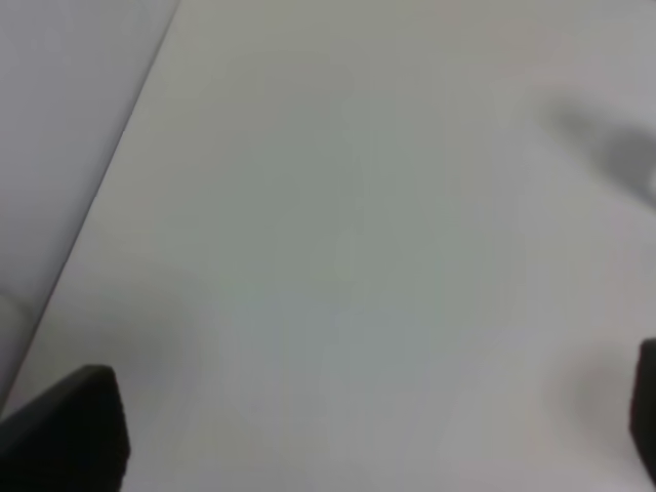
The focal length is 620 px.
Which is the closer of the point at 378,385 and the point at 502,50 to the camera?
the point at 378,385

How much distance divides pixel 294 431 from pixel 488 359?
11.6 cm

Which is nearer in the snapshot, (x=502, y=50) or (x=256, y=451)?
(x=256, y=451)

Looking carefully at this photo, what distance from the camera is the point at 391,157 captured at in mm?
437

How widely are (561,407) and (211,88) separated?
32.5 centimetres

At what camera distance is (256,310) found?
37.4 centimetres

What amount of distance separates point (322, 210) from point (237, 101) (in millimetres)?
118

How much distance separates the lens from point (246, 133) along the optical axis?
45.0cm

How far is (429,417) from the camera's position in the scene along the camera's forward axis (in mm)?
338

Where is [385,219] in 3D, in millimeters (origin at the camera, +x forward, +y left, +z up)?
(409, -39, 15)

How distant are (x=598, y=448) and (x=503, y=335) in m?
0.075

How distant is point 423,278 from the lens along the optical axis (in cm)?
38.4

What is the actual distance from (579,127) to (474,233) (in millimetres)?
124

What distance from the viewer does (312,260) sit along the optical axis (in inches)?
15.43

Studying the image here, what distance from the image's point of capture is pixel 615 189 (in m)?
0.420

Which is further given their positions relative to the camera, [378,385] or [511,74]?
[511,74]

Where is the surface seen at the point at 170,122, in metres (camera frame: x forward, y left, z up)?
(0.456, 0.114, 0.087)

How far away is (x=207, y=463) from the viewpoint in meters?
0.327

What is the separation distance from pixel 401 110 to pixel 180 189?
170 mm

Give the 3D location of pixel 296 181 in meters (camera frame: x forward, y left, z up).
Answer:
(0.426, 0.021, 0.041)

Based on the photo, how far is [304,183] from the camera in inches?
16.74
